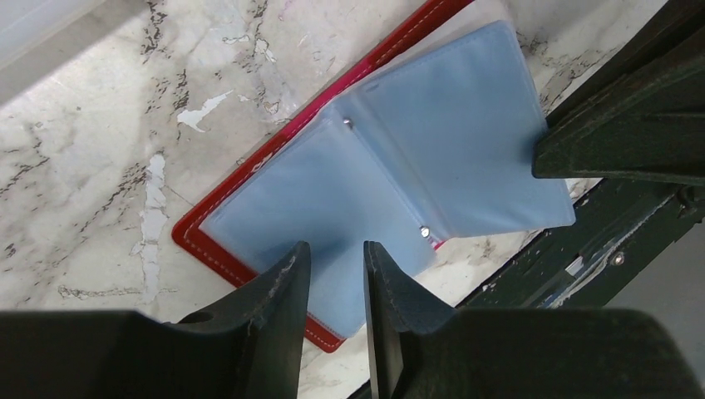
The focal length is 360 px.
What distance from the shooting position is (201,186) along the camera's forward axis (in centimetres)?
13.5

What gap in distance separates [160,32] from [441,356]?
124mm

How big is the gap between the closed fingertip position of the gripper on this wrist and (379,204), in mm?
26

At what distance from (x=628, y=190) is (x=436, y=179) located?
0.196 metres

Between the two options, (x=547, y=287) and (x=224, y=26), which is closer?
(x=224, y=26)

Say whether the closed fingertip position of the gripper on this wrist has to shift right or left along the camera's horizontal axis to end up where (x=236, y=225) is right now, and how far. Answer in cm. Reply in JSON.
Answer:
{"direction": "left", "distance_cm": 4.0}

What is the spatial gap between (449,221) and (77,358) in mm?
149

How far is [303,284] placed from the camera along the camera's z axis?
0.410ft

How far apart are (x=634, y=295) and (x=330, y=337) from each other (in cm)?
30.1

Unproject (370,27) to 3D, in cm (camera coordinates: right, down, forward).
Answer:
(0.6, -6.8, 13.9)

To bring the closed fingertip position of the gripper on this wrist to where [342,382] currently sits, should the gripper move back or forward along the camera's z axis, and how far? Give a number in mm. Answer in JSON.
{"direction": "forward", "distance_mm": 59}

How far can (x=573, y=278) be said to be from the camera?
0.887 feet

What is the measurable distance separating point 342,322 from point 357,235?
0.050 meters

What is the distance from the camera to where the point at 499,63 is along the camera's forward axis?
0.387ft

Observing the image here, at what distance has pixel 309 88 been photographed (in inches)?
5.44

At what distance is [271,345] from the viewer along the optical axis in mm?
75

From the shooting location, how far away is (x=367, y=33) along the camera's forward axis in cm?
14.0

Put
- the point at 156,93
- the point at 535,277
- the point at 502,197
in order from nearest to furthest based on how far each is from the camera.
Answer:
the point at 156,93 < the point at 502,197 < the point at 535,277

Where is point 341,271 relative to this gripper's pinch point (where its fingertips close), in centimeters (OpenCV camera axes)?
(0.1, 1.2, 1.4)

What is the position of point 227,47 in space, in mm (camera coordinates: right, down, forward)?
(-44, -53, 122)

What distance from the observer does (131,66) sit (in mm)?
112

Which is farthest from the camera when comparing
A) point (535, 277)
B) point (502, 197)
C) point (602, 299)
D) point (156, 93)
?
point (602, 299)

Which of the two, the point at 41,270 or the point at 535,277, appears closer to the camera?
the point at 41,270

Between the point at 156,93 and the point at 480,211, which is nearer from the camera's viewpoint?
the point at 156,93

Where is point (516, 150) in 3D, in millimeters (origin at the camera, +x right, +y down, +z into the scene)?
(60, -20, 134)

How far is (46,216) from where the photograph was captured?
118 millimetres

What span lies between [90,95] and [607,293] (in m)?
0.366
